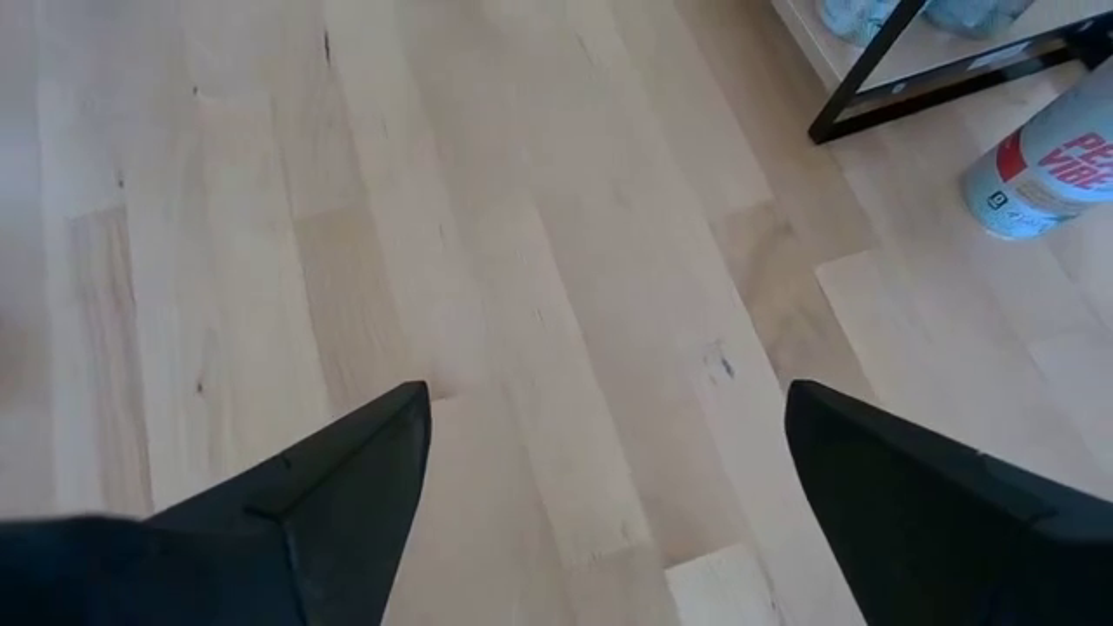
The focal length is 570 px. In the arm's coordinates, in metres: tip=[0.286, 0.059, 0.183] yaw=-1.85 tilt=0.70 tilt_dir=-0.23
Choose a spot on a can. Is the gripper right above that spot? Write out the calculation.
Can: at (1037, 181)
Where the gripper would land: (591, 473)
Error right in the picture ≈ 0.236 m
Error up in the picture ≈ 0.143 m
Picture right, in the arm's axes = (cos(yaw), sin(yaw)) = (cos(-1.85), sin(-1.85)) = (-0.276, -0.961)
Picture up, in the arm's axes = (-sin(yaw), cos(yaw)) = (0.961, -0.276)
Move = error right × picture right + error up × picture up = 0.236 × (-0.276, -0.961) + 0.143 × (0.961, -0.276) = (0.072, -0.266) m
New position = tip + move = (0.286, 0.059) + (0.072, -0.266) = (0.358, -0.207) m
Distance to move = √(0.072² + (-0.266)²) = 0.276 m
Lined up (within 0.02 m)? 0.276 ≥ 0.02, so no
